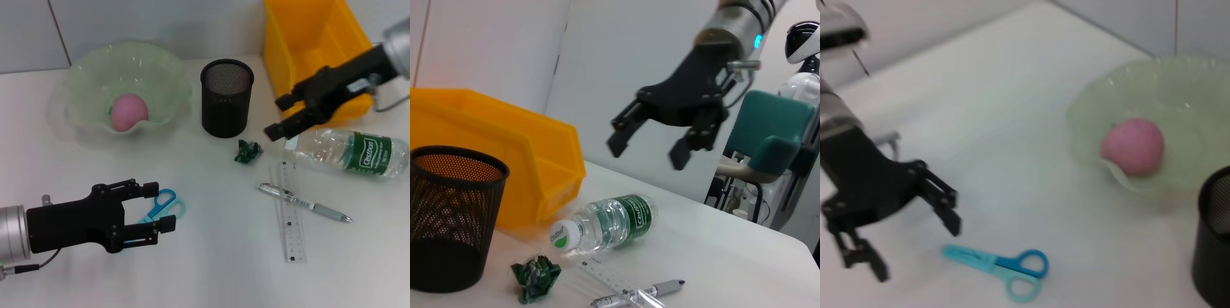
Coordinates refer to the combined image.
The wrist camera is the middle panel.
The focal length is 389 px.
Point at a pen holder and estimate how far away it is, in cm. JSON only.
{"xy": [448, 218], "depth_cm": 31.9}
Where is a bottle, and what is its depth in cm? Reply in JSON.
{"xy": [606, 225], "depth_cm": 46.0}
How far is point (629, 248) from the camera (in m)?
0.516
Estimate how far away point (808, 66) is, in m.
1.948
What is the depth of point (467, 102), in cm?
58.2
